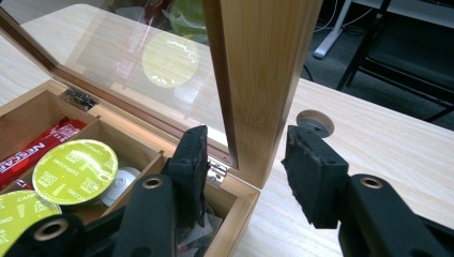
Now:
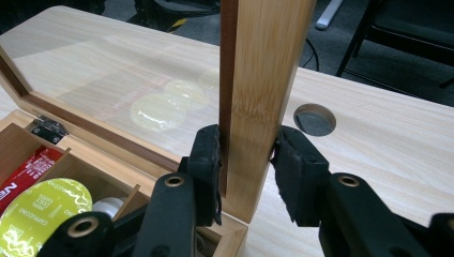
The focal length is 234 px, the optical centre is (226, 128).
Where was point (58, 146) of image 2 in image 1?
[88, 113]
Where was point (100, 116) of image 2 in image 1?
hidden
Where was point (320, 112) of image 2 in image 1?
[319, 119]
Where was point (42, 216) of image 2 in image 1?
[73, 168]
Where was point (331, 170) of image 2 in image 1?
hidden
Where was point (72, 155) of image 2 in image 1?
[101, 122]
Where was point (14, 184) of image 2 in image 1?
[42, 144]
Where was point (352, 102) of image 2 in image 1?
[349, 112]
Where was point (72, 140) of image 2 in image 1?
[101, 110]
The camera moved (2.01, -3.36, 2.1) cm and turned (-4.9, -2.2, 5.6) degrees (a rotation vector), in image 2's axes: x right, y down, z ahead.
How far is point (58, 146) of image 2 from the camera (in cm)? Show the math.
Match in image 1: (88, 113)
Lens distortion: small
With the camera's turn undone = (88, 113) rotated by (4.9, 2.2, -5.6) degrees = (97, 106)
Shift in y = 106 - 146 = -40 px
Pixels from centre = 106 - 128 = -22 px
Depth = (focal length * move down - pixels from centre * move ahead) / shift = (234 * (-3.36) - (-22) * 2.1) / (-40) = (-786.24 - (-46.2)) / (-40) = -740.04 / (-40) = 18.5 cm
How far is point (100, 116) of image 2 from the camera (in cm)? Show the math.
Match in image 1: hidden, so can't triangulate
Depth by eye: about 29.6 cm
